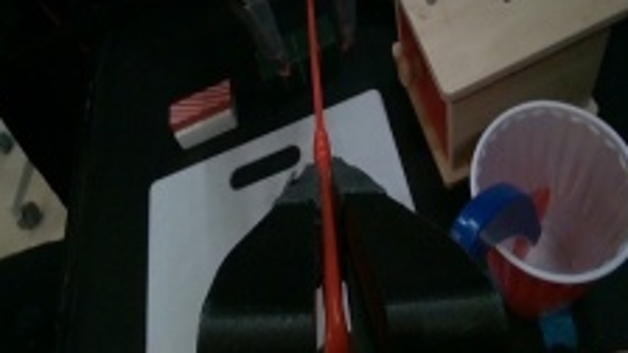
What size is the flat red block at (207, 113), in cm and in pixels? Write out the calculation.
Real size: about 7.4 cm
Edge pixels: (171, 129), (230, 104)
Size in pixels = sqrt((230 - 171)^2 + (129 - 104)^2) = 64 px
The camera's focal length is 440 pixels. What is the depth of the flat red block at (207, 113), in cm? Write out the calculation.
Depth = focal length * real size / size in pixels = 440 * 7.4 / 64 = 50.9 cm
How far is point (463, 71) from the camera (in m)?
0.339
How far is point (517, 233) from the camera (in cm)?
28.8
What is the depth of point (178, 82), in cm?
59.5
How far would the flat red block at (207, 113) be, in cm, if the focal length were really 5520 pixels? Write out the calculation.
Depth = focal length * real size / size in pixels = 5520 * 7.4 / 64 = 638.2 cm
